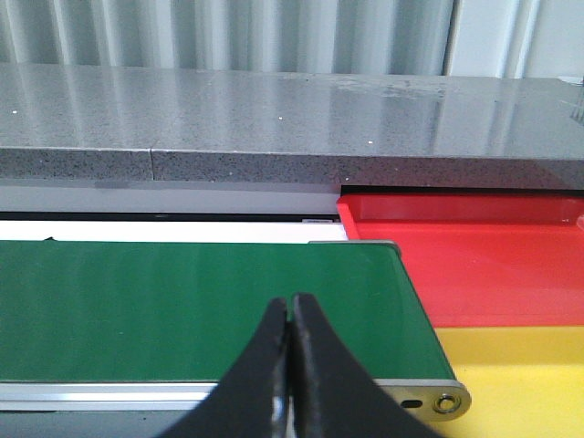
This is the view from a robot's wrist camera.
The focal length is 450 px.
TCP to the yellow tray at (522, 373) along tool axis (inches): 7
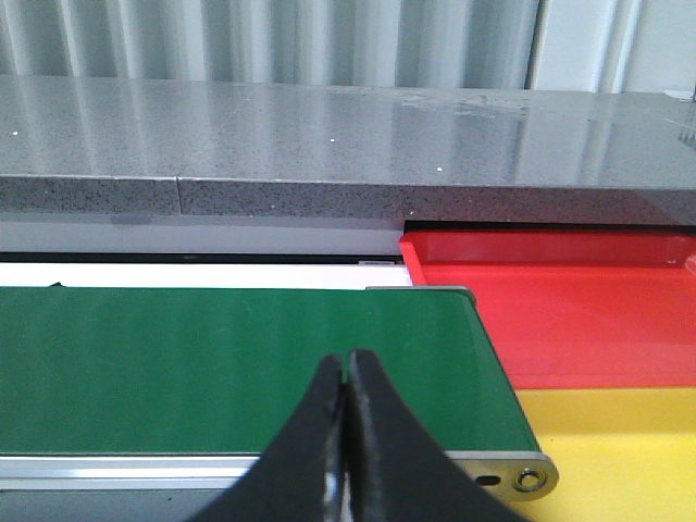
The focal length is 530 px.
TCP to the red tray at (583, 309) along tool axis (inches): 13
